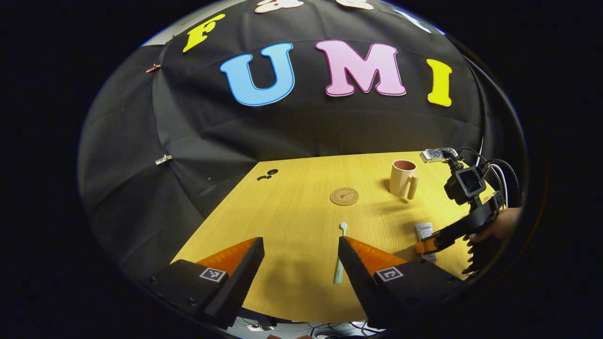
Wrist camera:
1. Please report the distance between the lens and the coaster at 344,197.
43.5 centimeters
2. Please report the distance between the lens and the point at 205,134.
64.7 centimeters
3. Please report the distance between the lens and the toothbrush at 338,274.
21.7 centimeters
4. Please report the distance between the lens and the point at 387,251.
23.7 centimeters
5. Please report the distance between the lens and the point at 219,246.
31.6 centimeters
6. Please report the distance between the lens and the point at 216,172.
72.0 centimeters
